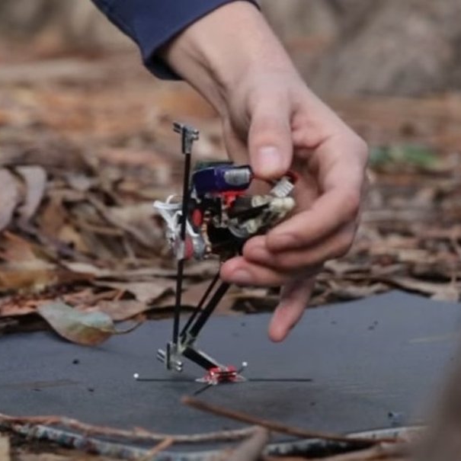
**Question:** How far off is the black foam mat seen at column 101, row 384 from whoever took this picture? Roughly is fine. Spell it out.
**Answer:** Five feet

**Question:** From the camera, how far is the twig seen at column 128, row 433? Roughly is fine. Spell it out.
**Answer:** Five feet

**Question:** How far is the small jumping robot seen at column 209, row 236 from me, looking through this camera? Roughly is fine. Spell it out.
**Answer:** Five feet

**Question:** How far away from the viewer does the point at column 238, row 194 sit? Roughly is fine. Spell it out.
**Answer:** Five feet

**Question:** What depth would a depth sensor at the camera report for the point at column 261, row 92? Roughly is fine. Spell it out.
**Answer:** Five feet

